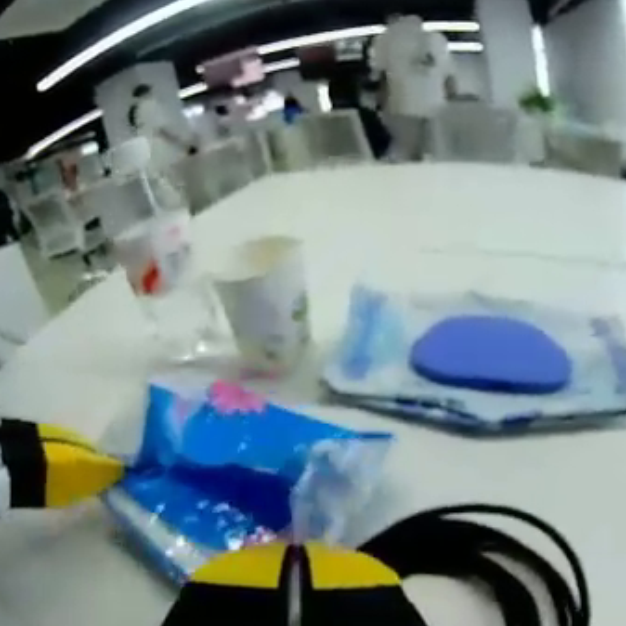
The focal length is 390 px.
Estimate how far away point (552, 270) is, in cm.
32.9
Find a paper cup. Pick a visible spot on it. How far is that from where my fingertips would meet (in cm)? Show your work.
Where the fingertips would meet: at (319, 530), depth ~ 12.8 cm
Paper cup: at (259, 279), depth ~ 22.4 cm
Ahead = object depth - fingertip depth = 22.4 - 12.8 = 9.6 cm
Right of the fingertips ~ -2.8 cm
Down from the fingertips ~ -10.8 cm
Distance = sqrt(ahead**2 + right**2 + down**2) = sqrt(9.6**2 + (-2.8)**2 + (-10.8)**2) = 14.7 cm
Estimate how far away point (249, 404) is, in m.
0.21
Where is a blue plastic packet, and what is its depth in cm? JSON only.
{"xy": [234, 470], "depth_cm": 17.1}
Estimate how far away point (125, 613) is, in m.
0.15
